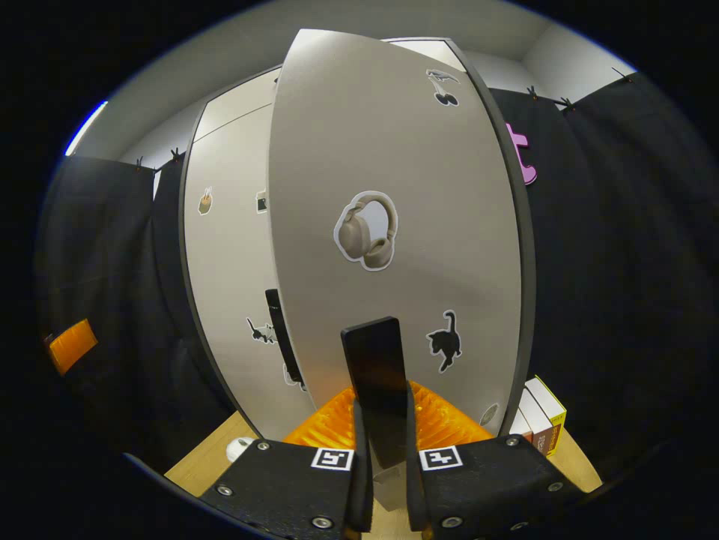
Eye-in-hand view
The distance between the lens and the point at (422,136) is 17.6 cm.
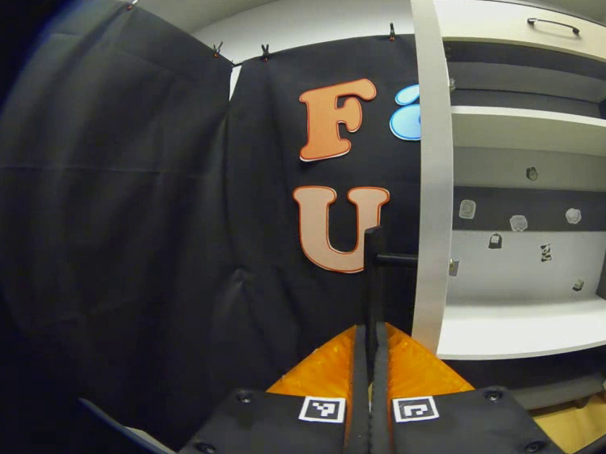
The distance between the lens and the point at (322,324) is 48.0 cm.
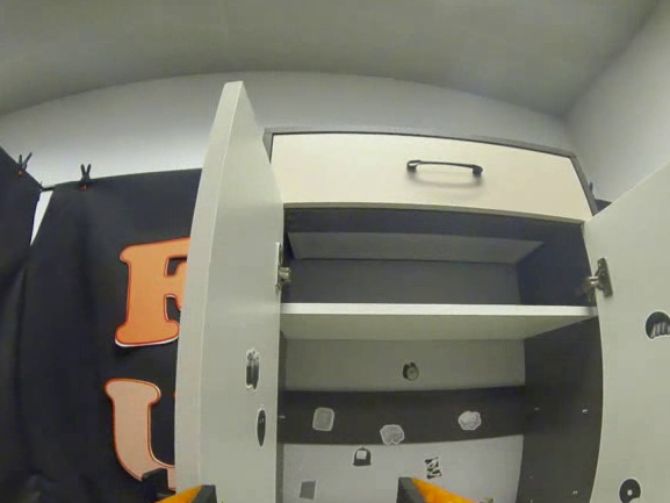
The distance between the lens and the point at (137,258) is 42.1 cm.
